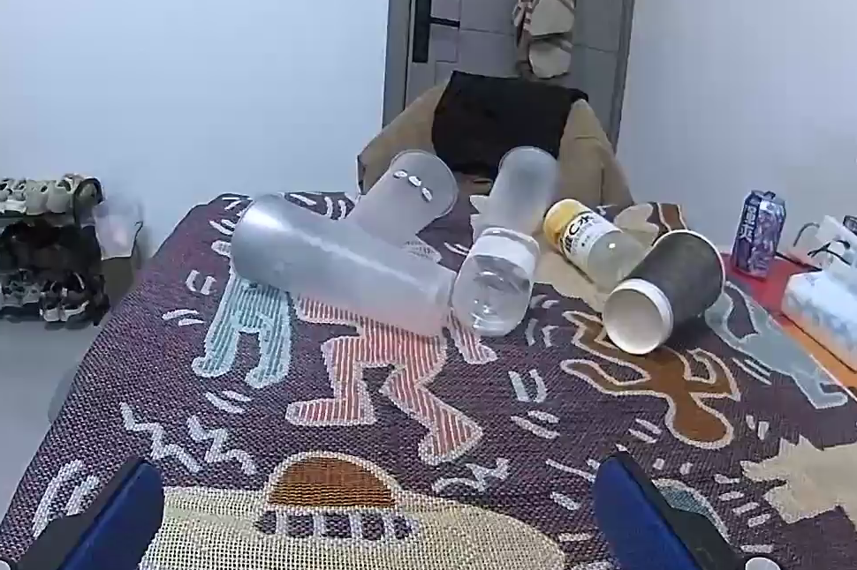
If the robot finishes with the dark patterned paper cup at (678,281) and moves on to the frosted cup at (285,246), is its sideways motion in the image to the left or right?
Left
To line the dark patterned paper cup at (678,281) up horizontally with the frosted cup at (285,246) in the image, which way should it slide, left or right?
Left
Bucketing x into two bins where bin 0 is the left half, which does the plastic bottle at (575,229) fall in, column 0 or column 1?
Column 1
